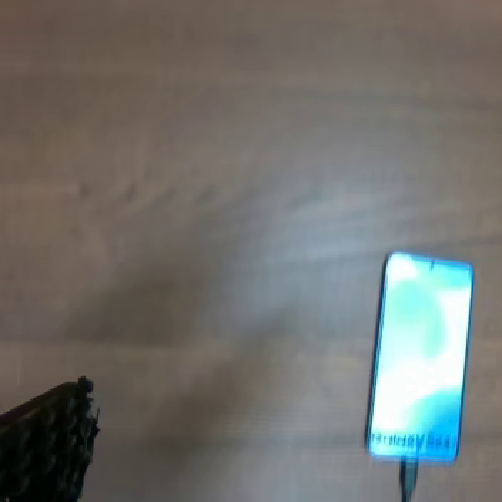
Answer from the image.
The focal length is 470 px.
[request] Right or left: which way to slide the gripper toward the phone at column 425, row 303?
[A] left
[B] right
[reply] [B]
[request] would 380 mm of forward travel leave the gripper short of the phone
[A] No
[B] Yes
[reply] [A]
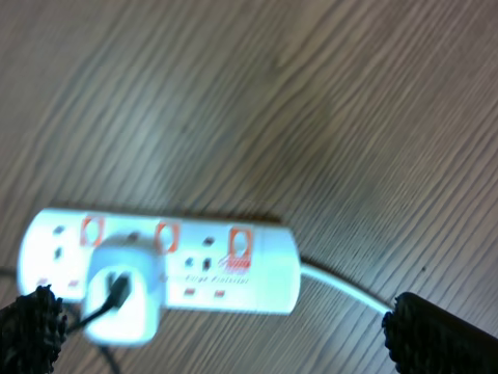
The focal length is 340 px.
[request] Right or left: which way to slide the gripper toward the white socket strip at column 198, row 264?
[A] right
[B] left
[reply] [B]
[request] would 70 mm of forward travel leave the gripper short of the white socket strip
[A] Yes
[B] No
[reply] [A]
